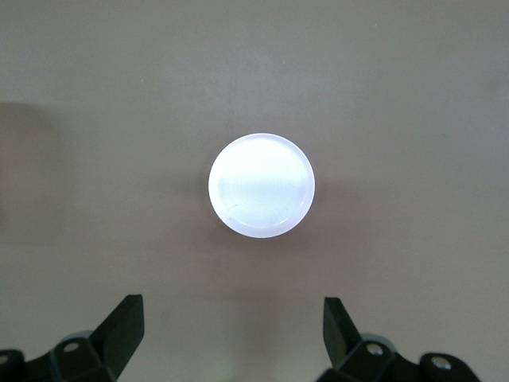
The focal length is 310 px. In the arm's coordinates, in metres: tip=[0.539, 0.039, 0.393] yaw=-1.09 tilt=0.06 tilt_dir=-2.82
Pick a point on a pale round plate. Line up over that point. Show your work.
Pale round plate: pixel (262, 178)
Where the gripper would land: (250, 186)
Gap right in the image: about 0.022 m
Gap up in the image: about 0.014 m
Image right, in the arm's axes = (cos(yaw), sin(yaw)) = (cos(-1.09), sin(-1.09)) = (0.462, -0.887)
Image up, in the arm's axes = (-sin(yaw), cos(yaw)) = (0.887, 0.462)
Move = gap right * image right + gap up * image up = 0.022 * (0.462, -0.887) + 0.014 * (0.887, 0.462) = (0.023, -0.013) m
Goal = tip + move = (0.539, 0.039) + (0.023, -0.013) = (0.562, 0.026) m
Distance to move = sqrt(0.023^2 + (-0.013)^2) = 0.026 m
Lined up already (within 0.02 m)? 0.026 >= 0.02, so no
